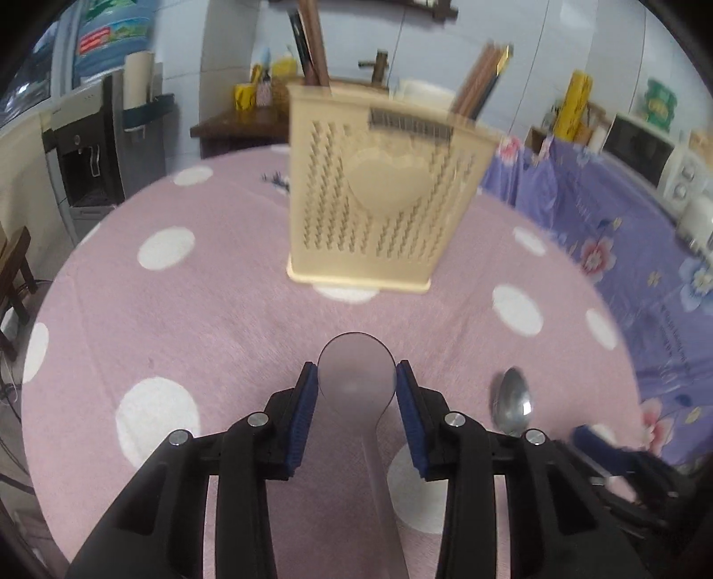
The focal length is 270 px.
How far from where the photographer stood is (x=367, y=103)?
126 mm

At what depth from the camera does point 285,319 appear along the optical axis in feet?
0.669

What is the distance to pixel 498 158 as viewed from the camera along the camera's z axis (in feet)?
2.063

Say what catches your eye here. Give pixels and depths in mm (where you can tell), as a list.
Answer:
- cream perforated utensil holder (383, 200): 178 mm
- translucent plastic spoon (356, 369): 117 mm
- pink dotted tablecloth (200, 321): 186 mm
- water dispenser (89, 169)

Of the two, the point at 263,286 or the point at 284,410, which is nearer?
the point at 284,410

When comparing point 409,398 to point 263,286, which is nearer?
point 409,398

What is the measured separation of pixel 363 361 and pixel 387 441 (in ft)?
0.234

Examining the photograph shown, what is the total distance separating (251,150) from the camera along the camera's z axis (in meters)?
0.442

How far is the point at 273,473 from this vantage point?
0.062m

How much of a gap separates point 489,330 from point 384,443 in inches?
5.73

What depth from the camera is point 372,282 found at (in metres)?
0.239

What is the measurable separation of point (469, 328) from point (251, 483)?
0.220 meters

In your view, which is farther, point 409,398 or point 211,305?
point 211,305

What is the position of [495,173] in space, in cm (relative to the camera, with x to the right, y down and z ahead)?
(39.3, -35.8, 64.6)

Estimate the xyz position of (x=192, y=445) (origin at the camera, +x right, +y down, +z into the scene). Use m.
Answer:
(-0.048, 0.042, 0.060)

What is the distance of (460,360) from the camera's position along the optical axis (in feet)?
0.668

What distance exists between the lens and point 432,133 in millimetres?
140

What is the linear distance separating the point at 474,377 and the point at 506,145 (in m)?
0.746
